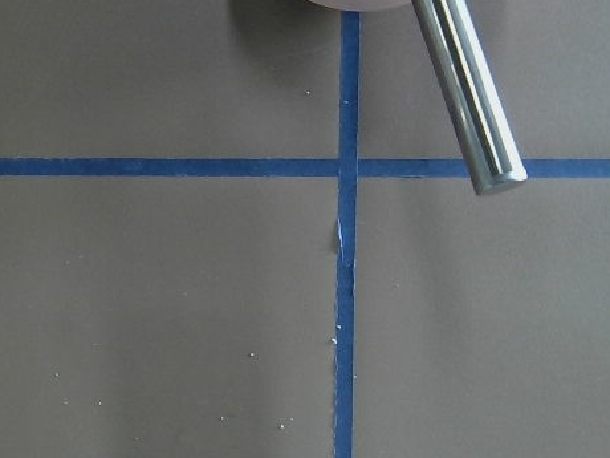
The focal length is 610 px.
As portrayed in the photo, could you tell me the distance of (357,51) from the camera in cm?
34.0

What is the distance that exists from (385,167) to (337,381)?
120 mm

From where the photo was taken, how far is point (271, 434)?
337 millimetres

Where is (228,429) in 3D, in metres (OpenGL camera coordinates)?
(-0.043, -0.112, -0.339)

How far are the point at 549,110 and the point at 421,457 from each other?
199 millimetres

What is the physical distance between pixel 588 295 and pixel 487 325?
0.181 ft

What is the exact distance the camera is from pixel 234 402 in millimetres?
339

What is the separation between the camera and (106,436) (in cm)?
34.2

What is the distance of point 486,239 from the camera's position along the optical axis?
0.335 m

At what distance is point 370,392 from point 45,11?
0.282m

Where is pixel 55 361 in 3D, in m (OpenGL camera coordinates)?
(-0.143, -0.076, -0.344)

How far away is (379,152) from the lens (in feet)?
1.109

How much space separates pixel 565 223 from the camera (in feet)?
1.093

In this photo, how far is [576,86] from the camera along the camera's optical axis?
13.17 inches

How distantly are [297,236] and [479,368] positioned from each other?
4.78 inches

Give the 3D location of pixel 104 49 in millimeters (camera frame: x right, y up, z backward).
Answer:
(-114, 101, -346)

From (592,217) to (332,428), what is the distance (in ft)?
0.591

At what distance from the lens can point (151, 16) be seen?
0.345 m
